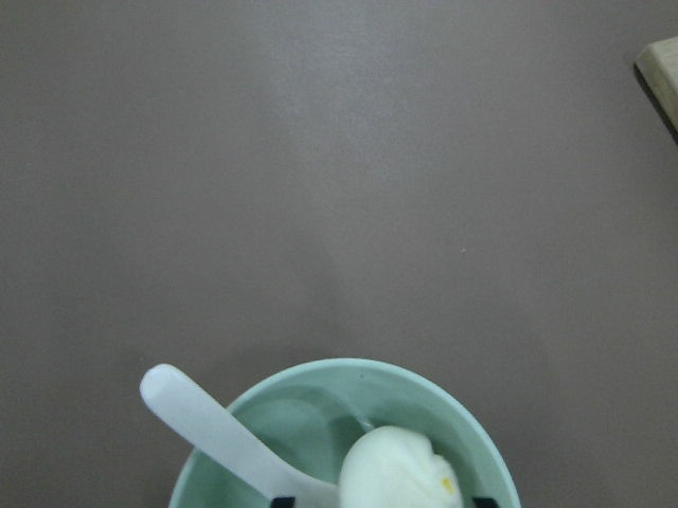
### Find the depth of the spot at pixel (388, 130). Say it as you would aloud.
thirty centimetres

### For the spot at pixel (559, 171) and the spot at pixel (474, 365), which is farther from the camera?
the spot at pixel (559, 171)

### Tell me if the spot at pixel (352, 431) is farther away than the spot at pixel (512, 186). Answer yes or no.
no

### Which lies at a shorter distance from the camera: the spot at pixel (325, 491) or the spot at pixel (56, 162)?
the spot at pixel (325, 491)

